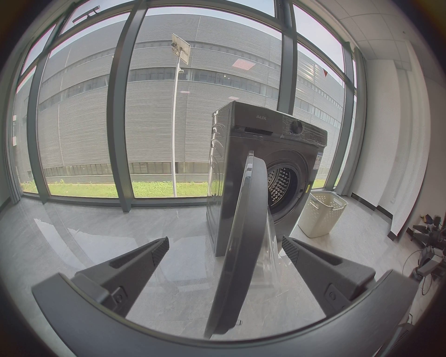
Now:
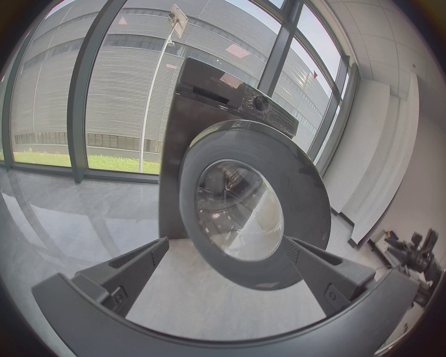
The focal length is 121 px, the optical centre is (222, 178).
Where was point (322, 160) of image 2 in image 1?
[351, 154]
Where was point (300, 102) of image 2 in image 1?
[319, 103]
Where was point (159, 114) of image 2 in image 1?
[196, 142]
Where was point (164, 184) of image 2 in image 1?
[225, 209]
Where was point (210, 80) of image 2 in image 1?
[256, 118]
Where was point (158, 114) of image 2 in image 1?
[195, 143]
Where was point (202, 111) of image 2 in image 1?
[253, 145]
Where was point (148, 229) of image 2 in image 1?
[202, 248]
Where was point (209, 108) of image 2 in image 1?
[258, 142]
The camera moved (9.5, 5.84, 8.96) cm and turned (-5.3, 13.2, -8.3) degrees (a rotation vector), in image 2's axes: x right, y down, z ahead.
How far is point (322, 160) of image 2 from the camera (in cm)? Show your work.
Match in image 1: (351, 154)
Lens distortion: too large to triangulate
Depth by eye ≈ 175.2 cm
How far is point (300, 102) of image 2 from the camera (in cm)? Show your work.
Match in image 1: (319, 103)
Lens distortion: too large to triangulate
Depth by eye ≈ 116.7 cm
